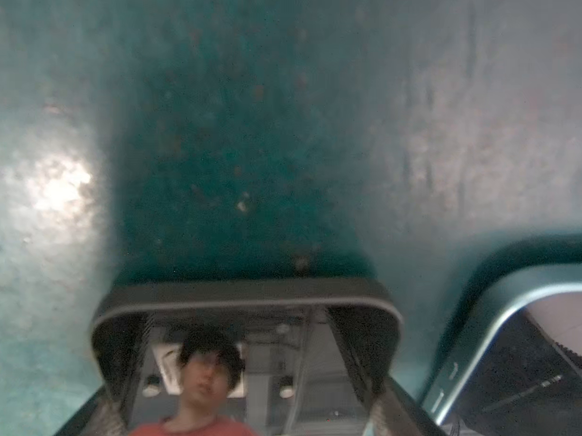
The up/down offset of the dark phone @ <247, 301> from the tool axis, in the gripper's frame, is 40mm up.
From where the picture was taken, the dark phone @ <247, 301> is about 69mm away.
